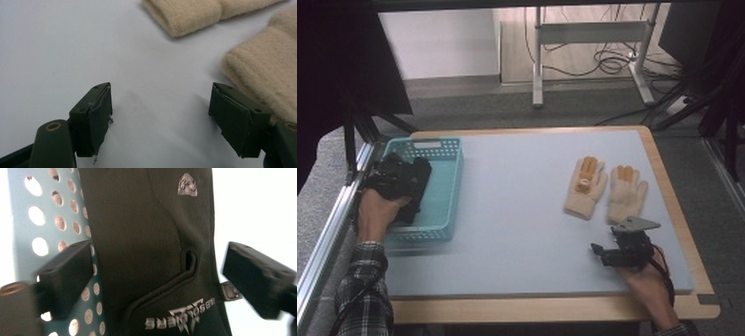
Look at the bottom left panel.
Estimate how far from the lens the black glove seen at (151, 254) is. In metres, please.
0.093

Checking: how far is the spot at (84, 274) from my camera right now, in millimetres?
80

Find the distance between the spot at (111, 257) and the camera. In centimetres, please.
9.5

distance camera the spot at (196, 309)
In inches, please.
3.7

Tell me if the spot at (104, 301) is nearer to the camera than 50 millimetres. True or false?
false

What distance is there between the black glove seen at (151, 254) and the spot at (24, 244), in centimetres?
6.2

